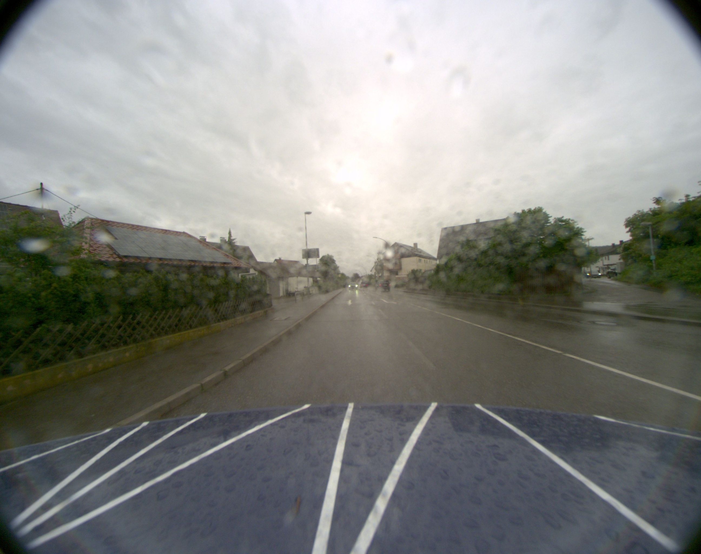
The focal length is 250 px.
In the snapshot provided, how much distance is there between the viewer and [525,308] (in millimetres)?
12176

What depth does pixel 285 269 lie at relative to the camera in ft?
115

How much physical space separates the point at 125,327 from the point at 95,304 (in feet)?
2.10

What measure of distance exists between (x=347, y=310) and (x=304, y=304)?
4.17m

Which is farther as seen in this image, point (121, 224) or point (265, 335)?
point (121, 224)

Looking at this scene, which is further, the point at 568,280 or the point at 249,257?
the point at 249,257

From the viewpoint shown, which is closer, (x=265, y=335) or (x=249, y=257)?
(x=265, y=335)

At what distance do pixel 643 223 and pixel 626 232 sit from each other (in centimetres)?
559

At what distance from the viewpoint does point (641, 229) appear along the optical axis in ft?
61.0

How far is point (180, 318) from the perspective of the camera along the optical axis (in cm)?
645

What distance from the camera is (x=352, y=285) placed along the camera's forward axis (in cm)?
4907

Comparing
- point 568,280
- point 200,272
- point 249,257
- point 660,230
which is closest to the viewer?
point 200,272

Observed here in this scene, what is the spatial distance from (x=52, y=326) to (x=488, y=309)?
20.3 metres

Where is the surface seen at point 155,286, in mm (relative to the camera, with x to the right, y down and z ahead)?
(-4467, 145, 5588)

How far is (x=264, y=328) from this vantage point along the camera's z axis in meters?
8.37

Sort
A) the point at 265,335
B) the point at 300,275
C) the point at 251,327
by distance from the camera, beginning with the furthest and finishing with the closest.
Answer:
1. the point at 300,275
2. the point at 251,327
3. the point at 265,335

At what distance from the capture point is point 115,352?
4.95m

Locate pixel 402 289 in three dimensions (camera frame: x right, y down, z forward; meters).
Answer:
(7.80, 1.42, 38.02)

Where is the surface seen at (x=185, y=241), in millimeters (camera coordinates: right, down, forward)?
(-10094, -2316, 14898)

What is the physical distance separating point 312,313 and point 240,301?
3.51 m

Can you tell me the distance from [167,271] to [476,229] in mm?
34446

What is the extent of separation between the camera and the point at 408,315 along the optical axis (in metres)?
11.3

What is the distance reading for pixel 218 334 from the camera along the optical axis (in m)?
7.22
